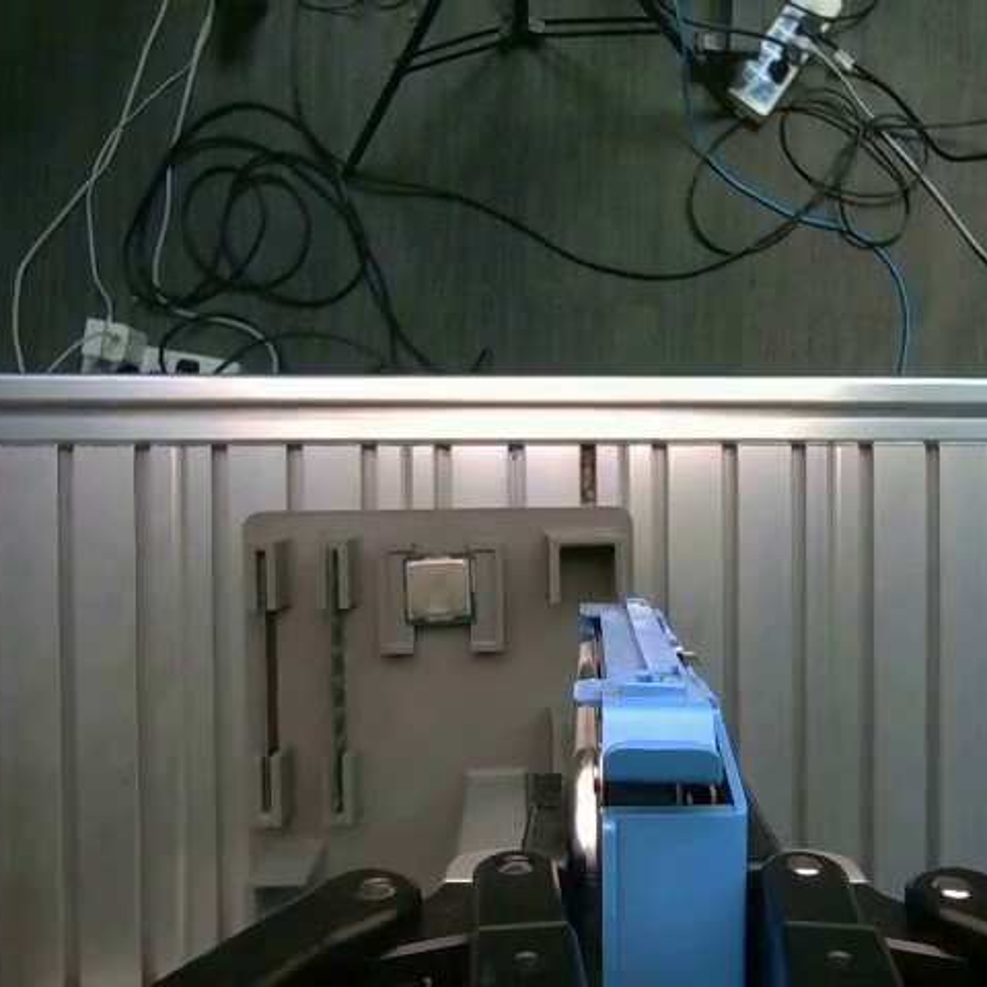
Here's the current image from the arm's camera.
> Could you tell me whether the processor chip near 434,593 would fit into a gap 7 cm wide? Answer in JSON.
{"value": true}
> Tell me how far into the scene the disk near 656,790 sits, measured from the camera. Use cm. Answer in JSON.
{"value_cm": 12.0}
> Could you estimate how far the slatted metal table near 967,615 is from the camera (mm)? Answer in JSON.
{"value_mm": 472}
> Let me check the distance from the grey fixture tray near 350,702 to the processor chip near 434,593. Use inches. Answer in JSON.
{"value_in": 3.0}
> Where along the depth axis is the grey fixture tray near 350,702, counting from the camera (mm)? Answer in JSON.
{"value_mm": 431}
